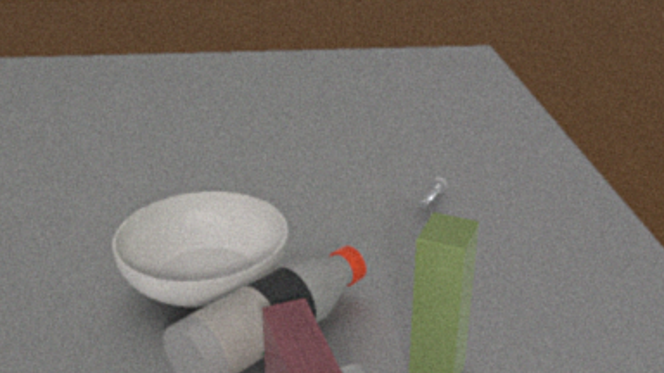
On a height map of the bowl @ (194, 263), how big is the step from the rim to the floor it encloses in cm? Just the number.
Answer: 4.0
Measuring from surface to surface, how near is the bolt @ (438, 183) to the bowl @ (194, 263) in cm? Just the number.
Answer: 14.8
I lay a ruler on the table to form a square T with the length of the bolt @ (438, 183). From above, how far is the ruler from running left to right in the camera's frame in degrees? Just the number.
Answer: 28
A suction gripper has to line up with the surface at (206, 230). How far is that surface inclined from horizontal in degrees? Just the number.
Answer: 43
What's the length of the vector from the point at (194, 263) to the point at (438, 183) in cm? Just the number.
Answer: 25.0
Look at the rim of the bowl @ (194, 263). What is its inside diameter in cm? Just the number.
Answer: 13.0
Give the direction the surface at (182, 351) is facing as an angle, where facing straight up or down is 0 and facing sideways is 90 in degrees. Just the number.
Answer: 90
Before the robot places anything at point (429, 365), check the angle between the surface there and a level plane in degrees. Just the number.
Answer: 90
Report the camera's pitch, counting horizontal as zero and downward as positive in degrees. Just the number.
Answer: 29
